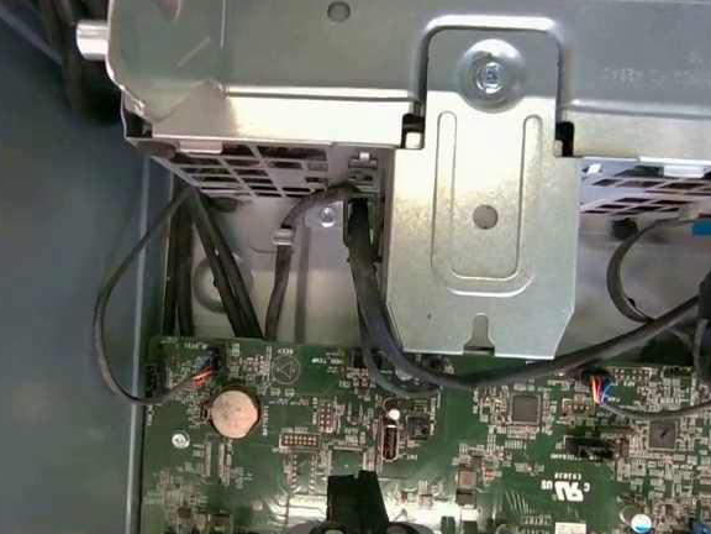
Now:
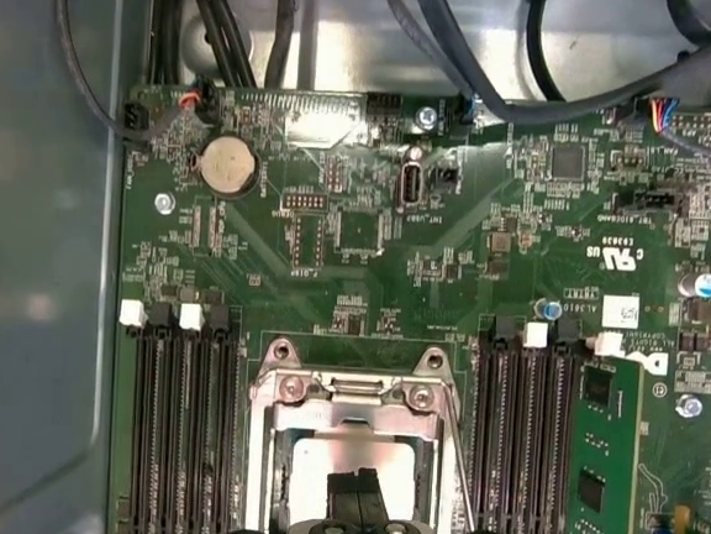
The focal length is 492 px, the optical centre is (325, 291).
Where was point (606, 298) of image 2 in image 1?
[558, 524]
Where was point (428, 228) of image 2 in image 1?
[406, 464]
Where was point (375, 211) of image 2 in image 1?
[360, 450]
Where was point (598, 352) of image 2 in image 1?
out of view
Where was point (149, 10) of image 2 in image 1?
[165, 256]
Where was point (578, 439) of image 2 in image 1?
out of view
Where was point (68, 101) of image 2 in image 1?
[102, 395]
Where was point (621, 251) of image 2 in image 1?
[570, 484]
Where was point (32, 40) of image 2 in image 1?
[76, 377]
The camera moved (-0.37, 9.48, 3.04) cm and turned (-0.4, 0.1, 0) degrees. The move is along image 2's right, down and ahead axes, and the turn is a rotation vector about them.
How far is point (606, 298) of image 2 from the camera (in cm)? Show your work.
In image 1: (558, 524)
Lens distortion: small
Corrected for the turn = (558, 524) rotated by (0.4, -0.1, 0) degrees = (556, 520)
Shift in y = 520 - 298 = 222 px
Pixels from centre = 520 - 291 = 229 px
Depth = (focal length × move down - pixels from centre × move ahead) / shift = (492 × 9.48 - 229 × 3.04) / 222 = (4664.16 - 696.16) / 222 = 3968 / 222 = 17.9 cm
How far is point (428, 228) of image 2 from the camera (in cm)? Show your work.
In image 1: (406, 464)
Lens distortion: small
Corrected for the turn = (406, 464) rotated by (0.4, -0.1, 0) degrees = (405, 460)
Shift in y = 460 - 228 = 232 px
Pixels from centre = 460 - 291 = 169 px
Depth = (focal length × move down - pixels from centre × move ahead) / shift = (492 × 9.48 - 169 × 3.04) / 232 = (4664.16 - 513.76) / 232 = 4150.4 / 232 = 17.9 cm
